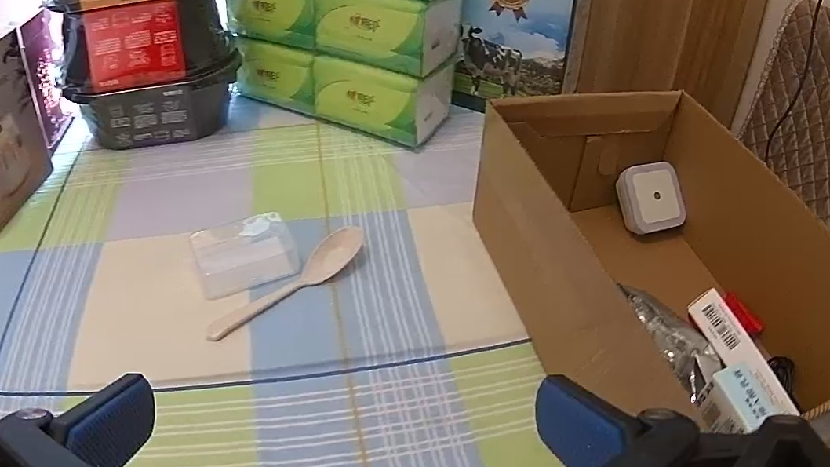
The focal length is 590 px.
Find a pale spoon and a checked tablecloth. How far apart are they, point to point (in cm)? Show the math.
Pale spoon: pixel (332, 257), depth ≈ 52.2 cm
Checked tablecloth: pixel (280, 445), depth ≈ 38.7 cm
Gap in the image plane ≈ 13.1 cm
Depth gap = 52.2 − 38.7 = 13.5 cm
Distance = √(gap in the image plane² + depth gap²) = √(13.1² + 13.5²) = 18.8 cm
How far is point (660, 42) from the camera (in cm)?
83.4
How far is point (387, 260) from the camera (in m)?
0.53
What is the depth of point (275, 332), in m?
0.46
